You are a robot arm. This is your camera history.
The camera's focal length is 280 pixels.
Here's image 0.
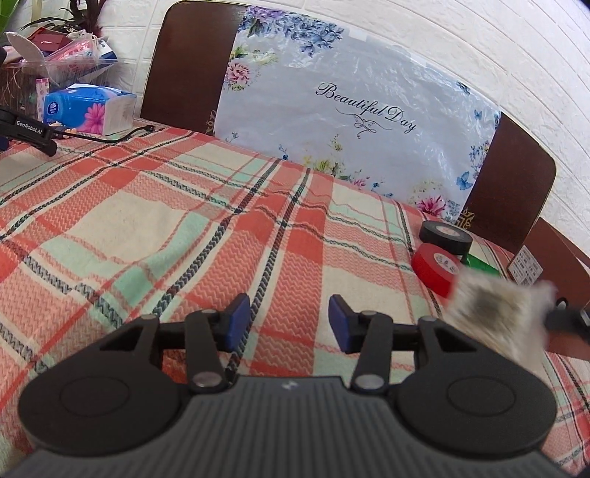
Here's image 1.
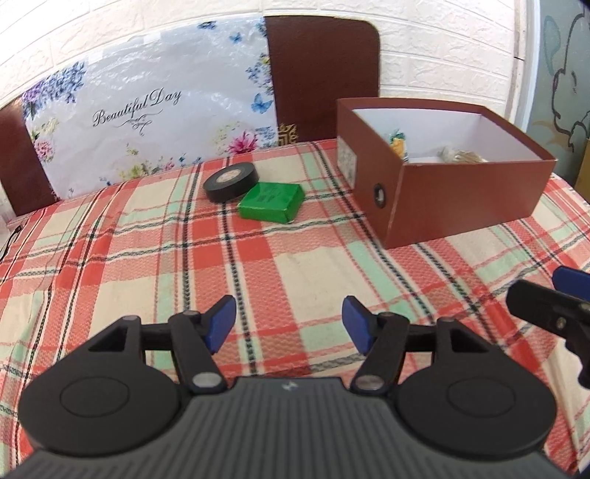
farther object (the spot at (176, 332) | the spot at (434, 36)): the spot at (434, 36)
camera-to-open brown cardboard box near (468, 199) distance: 230 mm
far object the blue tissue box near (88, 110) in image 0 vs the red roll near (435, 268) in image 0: the blue tissue box
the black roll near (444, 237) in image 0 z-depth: 284 mm
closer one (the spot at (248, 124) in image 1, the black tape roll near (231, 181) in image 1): the black tape roll near (231, 181) in image 1
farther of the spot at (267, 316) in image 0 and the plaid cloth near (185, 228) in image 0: the plaid cloth near (185, 228) in image 0
